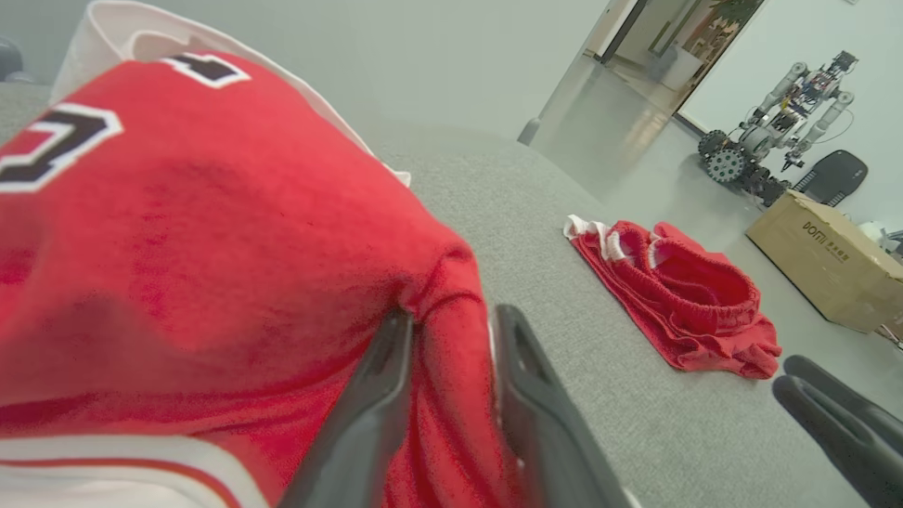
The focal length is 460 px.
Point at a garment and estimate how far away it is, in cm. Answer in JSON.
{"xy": [714, 333], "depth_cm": 32.3}
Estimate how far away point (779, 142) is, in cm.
319.4
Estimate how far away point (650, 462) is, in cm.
24.2
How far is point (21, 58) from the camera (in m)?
0.455
